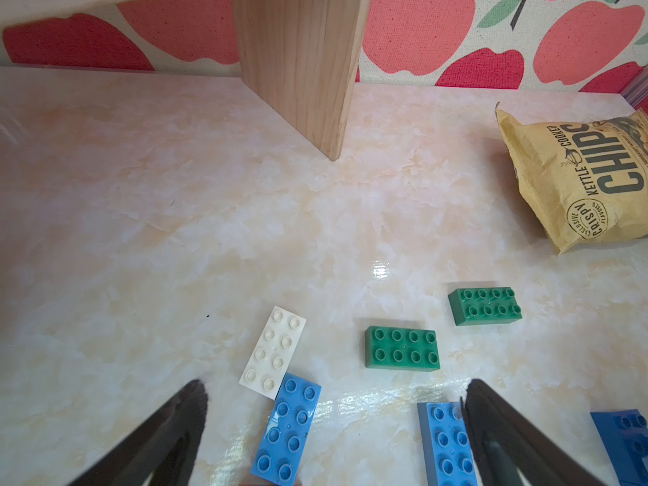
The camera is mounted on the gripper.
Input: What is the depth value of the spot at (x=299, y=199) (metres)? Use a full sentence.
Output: The camera is separated from the spot at (x=299, y=199) by 0.332 m.
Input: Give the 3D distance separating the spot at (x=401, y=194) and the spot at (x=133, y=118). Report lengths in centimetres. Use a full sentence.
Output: The spot at (x=401, y=194) and the spot at (x=133, y=118) are 36.5 cm apart.
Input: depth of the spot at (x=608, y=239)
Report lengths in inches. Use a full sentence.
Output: The camera is separated from the spot at (x=608, y=239) by 12.0 in.
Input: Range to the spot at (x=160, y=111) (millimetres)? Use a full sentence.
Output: The camera sees the spot at (x=160, y=111) at a depth of 379 mm.
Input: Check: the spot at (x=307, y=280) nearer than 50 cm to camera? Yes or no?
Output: yes
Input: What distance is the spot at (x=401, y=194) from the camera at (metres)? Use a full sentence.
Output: In camera coordinates, the spot at (x=401, y=194) has a depth of 0.352 m.
